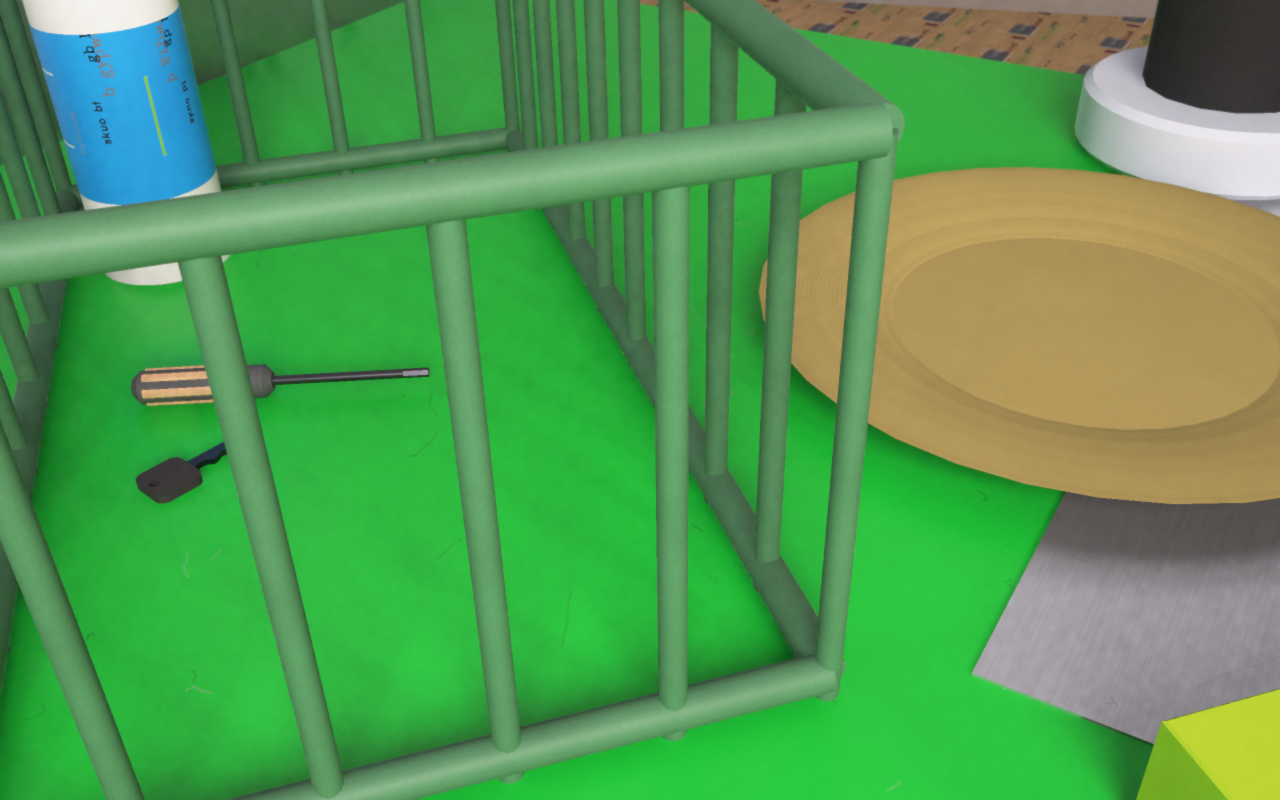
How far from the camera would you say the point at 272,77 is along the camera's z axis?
2.581ft

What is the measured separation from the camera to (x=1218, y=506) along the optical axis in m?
0.417

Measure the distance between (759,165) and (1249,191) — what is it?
0.454 metres

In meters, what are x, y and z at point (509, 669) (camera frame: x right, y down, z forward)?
(-0.032, 0.067, 0.306)

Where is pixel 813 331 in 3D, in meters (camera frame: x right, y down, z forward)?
(0.069, -0.027, 0.491)

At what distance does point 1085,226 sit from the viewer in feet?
1.888

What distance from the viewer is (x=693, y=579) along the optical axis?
1.290 feet

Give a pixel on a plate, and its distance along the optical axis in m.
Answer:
(1064,330), 0.505 m

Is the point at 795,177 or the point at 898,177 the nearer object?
the point at 795,177

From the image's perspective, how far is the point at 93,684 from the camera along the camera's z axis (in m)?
0.272

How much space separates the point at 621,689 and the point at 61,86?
0.355m

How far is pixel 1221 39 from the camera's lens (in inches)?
23.55

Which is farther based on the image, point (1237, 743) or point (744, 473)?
point (744, 473)

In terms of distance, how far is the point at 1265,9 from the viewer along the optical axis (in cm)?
58.3

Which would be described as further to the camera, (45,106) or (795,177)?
(45,106)

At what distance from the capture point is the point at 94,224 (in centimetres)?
21.7

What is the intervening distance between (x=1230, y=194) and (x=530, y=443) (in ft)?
1.256

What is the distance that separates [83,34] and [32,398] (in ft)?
0.494
